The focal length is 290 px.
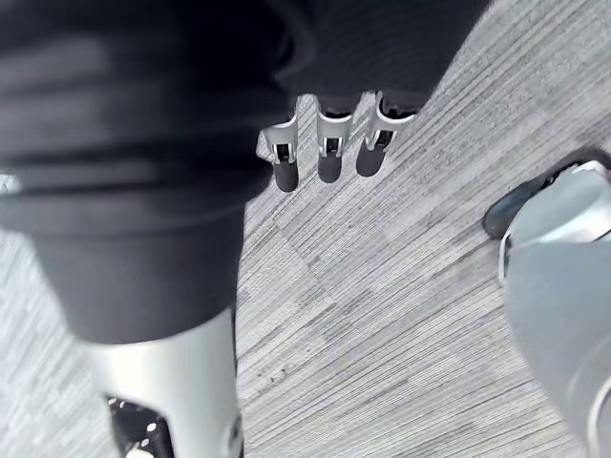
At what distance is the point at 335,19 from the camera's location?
0.187ft

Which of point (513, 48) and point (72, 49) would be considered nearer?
point (72, 49)

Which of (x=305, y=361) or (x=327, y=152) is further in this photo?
(x=305, y=361)

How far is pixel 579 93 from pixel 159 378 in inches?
26.74

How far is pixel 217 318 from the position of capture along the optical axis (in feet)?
0.279

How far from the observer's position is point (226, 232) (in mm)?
70

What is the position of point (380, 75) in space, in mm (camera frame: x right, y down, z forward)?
(22, -42, 74)

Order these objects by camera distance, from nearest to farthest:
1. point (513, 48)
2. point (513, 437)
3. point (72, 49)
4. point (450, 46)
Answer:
point (72, 49)
point (450, 46)
point (513, 48)
point (513, 437)

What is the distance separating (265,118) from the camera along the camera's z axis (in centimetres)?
6.5

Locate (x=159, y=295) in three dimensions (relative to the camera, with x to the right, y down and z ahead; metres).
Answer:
(-0.030, 0.012, 0.063)

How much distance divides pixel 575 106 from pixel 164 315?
26.31 inches

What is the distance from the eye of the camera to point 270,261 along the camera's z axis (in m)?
0.714

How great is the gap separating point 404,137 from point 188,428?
57.4 cm

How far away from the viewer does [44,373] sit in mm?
1172

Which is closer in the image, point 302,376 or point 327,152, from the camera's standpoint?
point 327,152

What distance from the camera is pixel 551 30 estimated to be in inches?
17.57

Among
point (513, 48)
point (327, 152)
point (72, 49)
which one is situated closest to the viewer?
point (72, 49)

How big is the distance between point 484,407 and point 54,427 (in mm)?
1669

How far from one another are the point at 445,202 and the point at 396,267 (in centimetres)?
16.3

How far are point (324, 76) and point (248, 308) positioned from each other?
0.750 meters

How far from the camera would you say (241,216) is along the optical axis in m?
0.079

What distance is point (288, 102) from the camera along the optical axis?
7.0cm

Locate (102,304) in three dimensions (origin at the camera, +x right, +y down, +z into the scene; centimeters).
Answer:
(-4.2, 1.4, 6.3)
